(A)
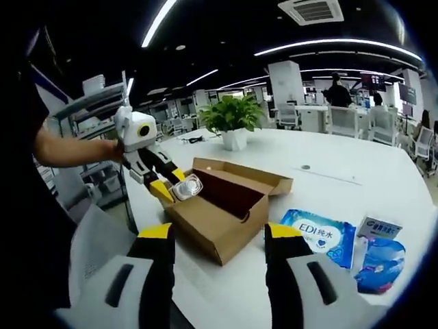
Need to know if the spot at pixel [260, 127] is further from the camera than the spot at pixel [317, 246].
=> Yes
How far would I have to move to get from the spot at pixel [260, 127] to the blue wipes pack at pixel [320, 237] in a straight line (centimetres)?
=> Around 74.0 centimetres
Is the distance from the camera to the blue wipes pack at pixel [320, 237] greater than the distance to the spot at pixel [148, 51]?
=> No
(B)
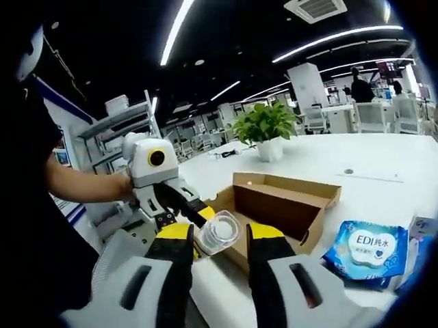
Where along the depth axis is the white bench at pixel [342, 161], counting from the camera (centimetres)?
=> Around 46.1 centimetres
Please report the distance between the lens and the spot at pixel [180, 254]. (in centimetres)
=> Around 6.7 centimetres
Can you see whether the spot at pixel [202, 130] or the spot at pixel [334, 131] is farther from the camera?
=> The spot at pixel [202, 130]
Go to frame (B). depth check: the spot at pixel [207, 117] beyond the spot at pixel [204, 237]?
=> Yes
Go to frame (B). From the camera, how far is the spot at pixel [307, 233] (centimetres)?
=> Around 17.5 centimetres
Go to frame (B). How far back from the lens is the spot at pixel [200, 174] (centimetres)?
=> Around 101.8 centimetres
